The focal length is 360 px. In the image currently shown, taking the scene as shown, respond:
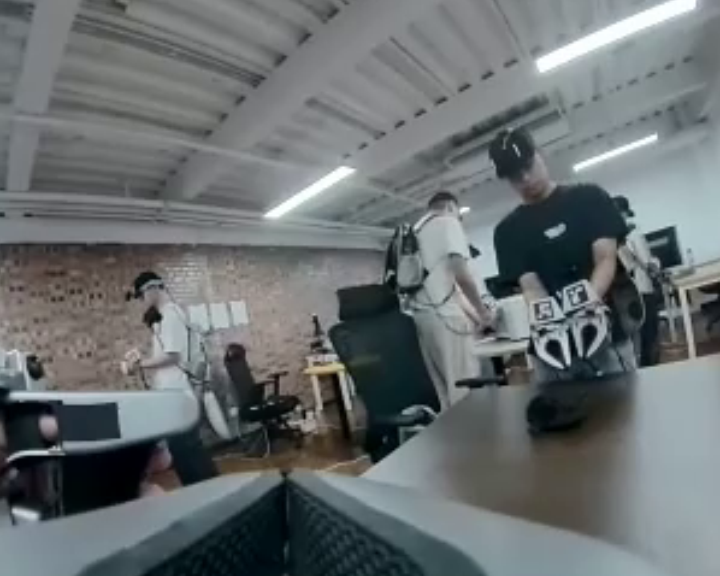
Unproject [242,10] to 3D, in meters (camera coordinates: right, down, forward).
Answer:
(-0.627, -1.657, 1.774)

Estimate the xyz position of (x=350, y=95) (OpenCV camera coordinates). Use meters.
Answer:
(-0.038, -1.658, 2.950)

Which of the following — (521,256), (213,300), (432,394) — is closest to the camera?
(521,256)

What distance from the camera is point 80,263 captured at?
2.79 m

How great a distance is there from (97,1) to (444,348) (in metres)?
2.62

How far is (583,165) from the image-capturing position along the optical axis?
183.34 inches

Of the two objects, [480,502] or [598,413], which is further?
[598,413]

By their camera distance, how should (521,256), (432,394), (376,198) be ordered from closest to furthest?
1. (521,256)
2. (432,394)
3. (376,198)

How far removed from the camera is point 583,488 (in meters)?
0.50

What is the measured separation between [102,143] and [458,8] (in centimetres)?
297.2

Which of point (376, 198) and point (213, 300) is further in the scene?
point (376, 198)

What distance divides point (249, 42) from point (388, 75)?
1.23 meters

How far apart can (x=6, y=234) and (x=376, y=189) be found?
3.92 metres

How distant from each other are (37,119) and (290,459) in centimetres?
322.1

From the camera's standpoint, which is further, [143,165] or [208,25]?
[143,165]

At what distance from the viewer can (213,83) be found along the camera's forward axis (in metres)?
2.30

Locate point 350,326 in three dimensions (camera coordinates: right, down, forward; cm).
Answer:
(-4.1, 17.4, 164.5)

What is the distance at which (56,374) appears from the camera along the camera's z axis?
2416 mm

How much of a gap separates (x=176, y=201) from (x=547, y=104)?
4.08 m

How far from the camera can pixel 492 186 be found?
5688 millimetres

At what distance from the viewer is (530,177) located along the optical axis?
117.9 cm

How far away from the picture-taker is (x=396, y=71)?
2.79 m

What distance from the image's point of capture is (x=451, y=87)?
320.6 centimetres
